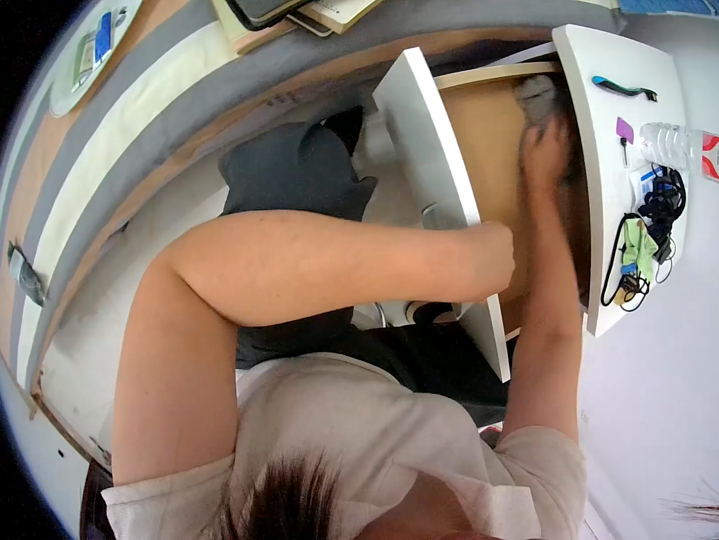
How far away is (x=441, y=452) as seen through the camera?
0.603 ft

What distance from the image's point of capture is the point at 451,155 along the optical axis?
0.732 feet

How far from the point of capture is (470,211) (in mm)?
244

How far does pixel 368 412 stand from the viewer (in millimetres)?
206

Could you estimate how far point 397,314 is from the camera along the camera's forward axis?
0.848m

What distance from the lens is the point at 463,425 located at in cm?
21.0

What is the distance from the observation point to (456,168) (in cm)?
22.9

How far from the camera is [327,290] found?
0.178m

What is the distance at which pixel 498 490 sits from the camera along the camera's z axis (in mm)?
120
